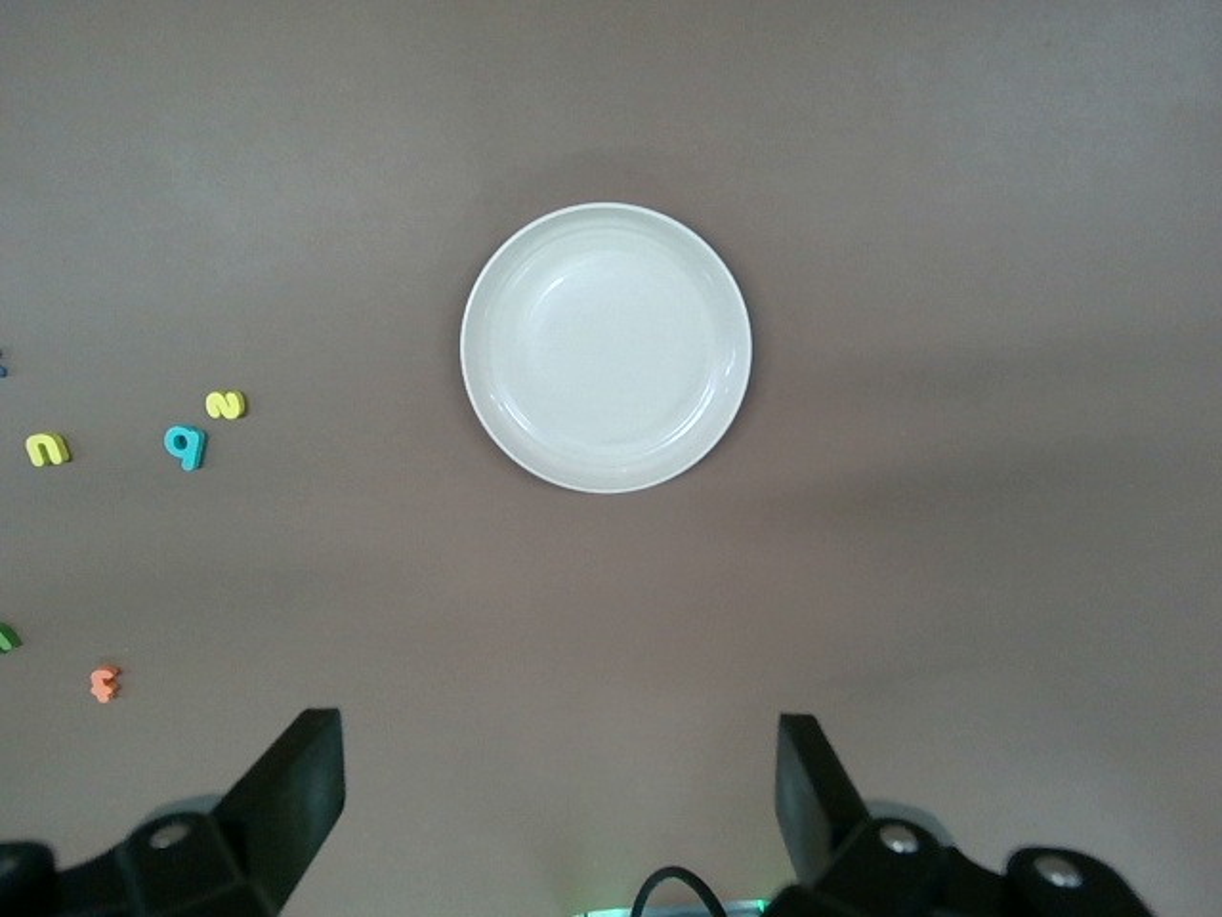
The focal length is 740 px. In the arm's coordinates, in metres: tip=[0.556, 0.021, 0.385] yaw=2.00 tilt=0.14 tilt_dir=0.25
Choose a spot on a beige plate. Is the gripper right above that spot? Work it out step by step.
Beige plate: pixel (606, 344)
Going straight down, the gripper lands at: (607, 410)
Error right in the image ≈ 0.000 m
Error up in the image ≈ 0.047 m
Image right, in the arm's axes = (cos(yaw), sin(yaw)) = (cos(2.00), sin(2.00)) = (-0.416, 0.909)
Image up, in the arm's axes = (-sin(yaw), cos(yaw)) = (-0.909, -0.416)
Move = error right × image right + error up × image up = 0.000 × (-0.416, 0.909) + 0.047 × (-0.909, -0.416) = (-0.043, -0.020) m
Goal = tip + move = (0.556, 0.021) + (-0.043, -0.020) = (0.513, 0.001) m
Length of the move = √((-0.043)² + (-0.020)²) = 0.047 m
Lined up (within 0.02 m)? 0.047 ≥ 0.02, so no
